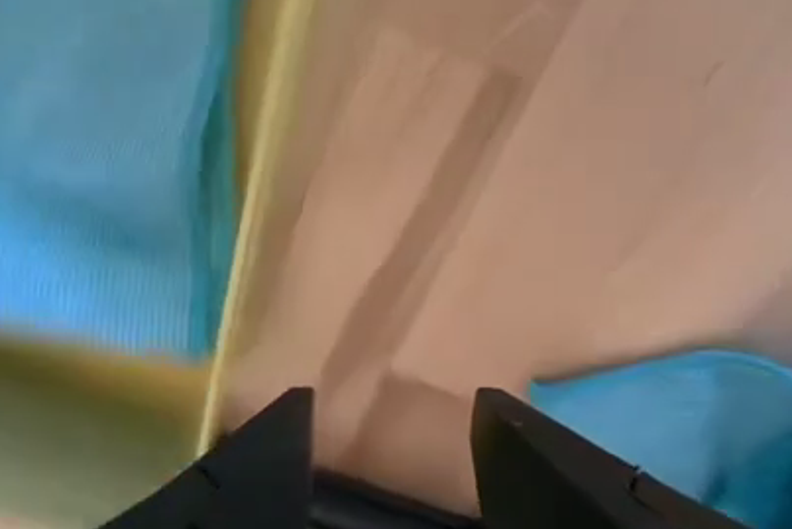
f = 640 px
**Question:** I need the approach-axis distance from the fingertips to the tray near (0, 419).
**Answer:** 10.9 cm

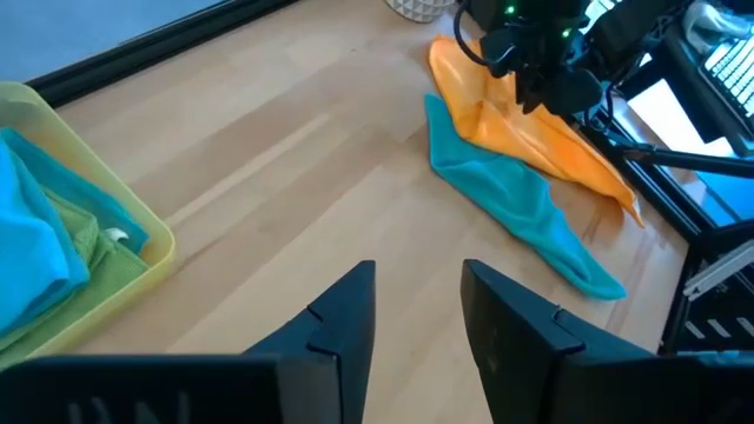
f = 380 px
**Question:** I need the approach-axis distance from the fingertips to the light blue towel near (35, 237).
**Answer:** 16.1 cm

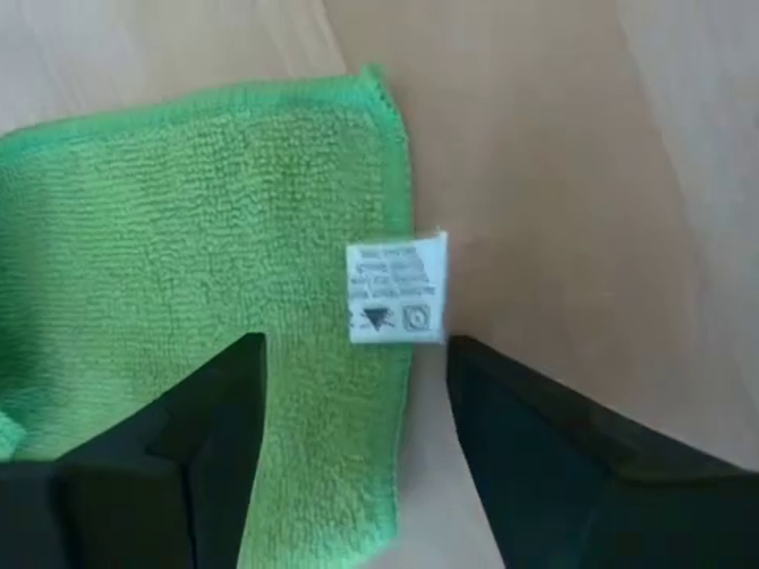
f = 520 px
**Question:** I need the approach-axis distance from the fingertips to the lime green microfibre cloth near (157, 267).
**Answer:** 2.6 cm

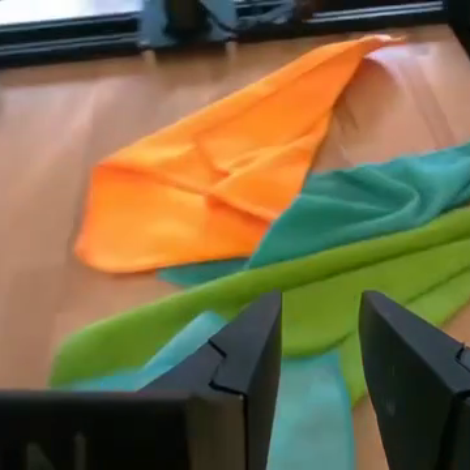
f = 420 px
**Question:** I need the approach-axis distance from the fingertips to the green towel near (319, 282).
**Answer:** 22.2 cm

